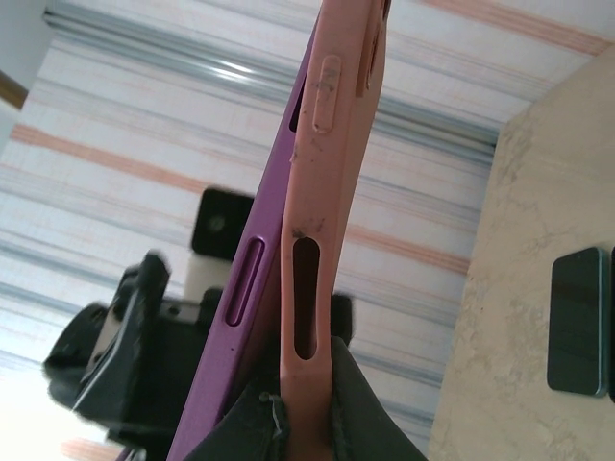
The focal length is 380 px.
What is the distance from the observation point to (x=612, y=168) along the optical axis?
0.41m

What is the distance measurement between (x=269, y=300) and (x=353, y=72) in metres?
0.05

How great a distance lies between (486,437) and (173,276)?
0.57m

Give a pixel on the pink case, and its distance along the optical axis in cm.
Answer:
(322, 192), 7.4 cm

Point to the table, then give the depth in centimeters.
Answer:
(509, 288), 53.5 centimeters

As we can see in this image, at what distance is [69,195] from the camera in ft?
2.44

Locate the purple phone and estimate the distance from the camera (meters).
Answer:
(240, 288), 0.087 meters

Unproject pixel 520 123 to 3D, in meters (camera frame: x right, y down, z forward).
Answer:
(0.372, -0.181, 0.649)

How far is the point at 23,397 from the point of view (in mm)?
689

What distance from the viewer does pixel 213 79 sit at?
78.5cm

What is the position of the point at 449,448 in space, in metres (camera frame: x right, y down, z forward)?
(0.218, 0.333, 0.568)

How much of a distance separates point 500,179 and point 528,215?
0.14 m

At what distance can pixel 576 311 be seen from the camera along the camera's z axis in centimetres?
38.6

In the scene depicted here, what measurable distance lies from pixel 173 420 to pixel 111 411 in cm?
2.7

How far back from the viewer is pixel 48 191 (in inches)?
29.23

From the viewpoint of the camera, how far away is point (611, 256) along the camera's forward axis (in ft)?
1.20

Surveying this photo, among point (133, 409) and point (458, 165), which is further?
point (458, 165)

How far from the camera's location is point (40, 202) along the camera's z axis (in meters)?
0.74

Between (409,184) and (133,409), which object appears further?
(409,184)

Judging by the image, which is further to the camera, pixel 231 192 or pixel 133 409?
pixel 231 192
